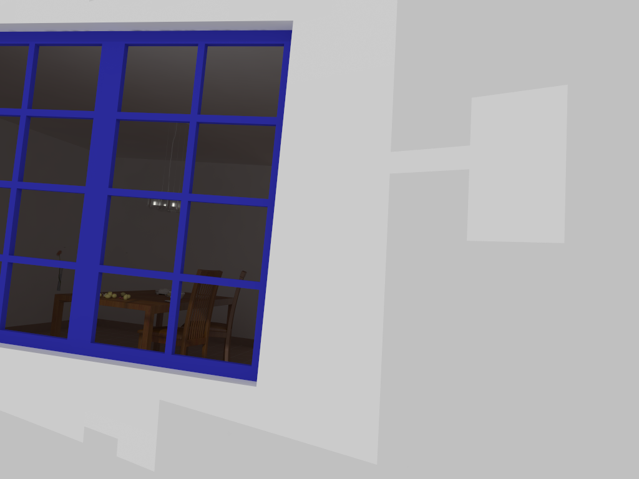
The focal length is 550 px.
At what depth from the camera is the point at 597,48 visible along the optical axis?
6.27ft

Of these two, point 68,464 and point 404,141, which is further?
point 68,464

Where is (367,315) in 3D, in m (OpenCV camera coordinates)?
(0.18, 0.28, 2.03)

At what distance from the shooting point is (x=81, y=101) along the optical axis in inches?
204

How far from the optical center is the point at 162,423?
7.18 ft

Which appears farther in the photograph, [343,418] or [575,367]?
[343,418]

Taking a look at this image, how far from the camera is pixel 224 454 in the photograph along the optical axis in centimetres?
212

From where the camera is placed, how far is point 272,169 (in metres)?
2.24

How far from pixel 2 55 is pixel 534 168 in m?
3.89

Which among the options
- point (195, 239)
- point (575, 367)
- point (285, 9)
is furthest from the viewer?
point (195, 239)

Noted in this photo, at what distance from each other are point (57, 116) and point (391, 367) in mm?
1836

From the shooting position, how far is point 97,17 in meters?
2.38

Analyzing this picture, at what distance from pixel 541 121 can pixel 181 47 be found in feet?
8.08

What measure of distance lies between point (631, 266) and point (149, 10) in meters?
2.10

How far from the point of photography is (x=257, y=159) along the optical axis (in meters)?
7.31

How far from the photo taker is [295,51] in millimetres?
2163

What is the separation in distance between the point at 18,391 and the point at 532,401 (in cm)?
206

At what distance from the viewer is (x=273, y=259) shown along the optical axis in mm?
2128

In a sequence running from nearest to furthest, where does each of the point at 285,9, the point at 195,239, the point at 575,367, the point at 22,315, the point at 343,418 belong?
the point at 575,367, the point at 343,418, the point at 285,9, the point at 22,315, the point at 195,239

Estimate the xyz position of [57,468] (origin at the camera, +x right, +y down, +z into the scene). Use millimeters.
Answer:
(-1078, 942, 2279)

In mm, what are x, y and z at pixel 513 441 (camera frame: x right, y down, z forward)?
(663, 691, 1888)

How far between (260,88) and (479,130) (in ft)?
8.55
